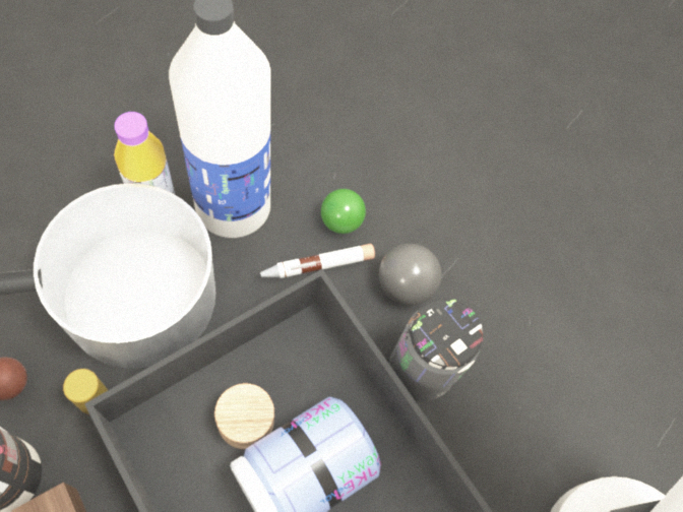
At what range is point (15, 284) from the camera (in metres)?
0.650

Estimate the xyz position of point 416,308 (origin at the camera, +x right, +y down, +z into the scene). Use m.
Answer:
(0.082, 0.058, 0.782)

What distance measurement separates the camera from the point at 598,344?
0.783 meters

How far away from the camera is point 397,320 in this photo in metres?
0.774

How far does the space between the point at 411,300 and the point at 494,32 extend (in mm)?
437

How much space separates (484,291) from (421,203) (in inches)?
5.03

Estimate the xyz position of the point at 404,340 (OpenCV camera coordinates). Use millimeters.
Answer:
(58, 80, 661)

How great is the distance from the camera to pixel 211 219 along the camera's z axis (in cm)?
76.8

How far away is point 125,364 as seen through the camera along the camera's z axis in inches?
27.85

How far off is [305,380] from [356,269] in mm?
142

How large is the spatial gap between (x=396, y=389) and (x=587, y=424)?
0.726 ft

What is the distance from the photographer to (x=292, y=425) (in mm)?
644

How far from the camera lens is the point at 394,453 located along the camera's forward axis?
27.92 inches

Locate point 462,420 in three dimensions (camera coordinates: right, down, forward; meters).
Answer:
(0.125, 0.170, 0.733)

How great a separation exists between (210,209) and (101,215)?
117 millimetres

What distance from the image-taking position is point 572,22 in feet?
3.229

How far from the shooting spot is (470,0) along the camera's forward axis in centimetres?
98.6

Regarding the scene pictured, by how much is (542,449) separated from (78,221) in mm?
533
